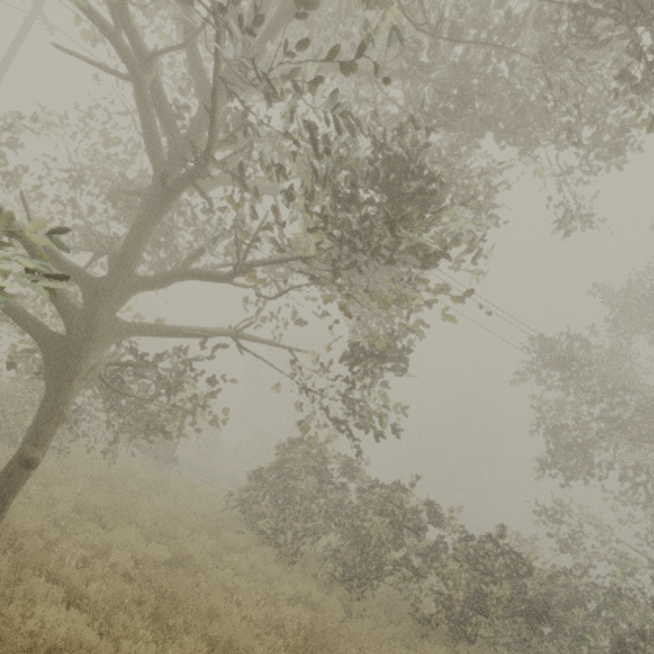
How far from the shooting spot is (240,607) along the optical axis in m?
8.12

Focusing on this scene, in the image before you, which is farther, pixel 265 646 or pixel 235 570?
pixel 235 570

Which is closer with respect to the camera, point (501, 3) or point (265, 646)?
point (265, 646)

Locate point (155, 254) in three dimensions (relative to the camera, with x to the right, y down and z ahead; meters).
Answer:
(-4.12, -1.72, 12.32)

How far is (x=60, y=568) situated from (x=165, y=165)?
6.01 meters

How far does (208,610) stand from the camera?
7.02 meters

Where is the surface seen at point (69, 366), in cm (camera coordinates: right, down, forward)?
(-369, 60, 729)

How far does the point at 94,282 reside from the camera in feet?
25.8

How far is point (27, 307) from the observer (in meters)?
11.2

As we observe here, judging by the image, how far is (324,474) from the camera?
48.9 ft

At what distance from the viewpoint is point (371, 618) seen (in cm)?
1069

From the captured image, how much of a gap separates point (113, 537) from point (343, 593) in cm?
554

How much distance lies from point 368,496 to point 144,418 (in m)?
5.63

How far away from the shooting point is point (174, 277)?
7.84 metres

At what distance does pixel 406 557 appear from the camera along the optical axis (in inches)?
470

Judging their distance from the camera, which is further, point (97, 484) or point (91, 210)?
point (97, 484)

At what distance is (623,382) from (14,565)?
59.6ft

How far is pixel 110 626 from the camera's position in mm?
6105

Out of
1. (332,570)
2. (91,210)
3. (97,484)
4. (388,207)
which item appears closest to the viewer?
(388,207)

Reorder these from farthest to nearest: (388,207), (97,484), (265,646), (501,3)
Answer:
(97,484)
(501,3)
(265,646)
(388,207)

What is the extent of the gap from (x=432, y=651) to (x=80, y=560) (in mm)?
6635

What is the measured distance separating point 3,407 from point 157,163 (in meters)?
9.64
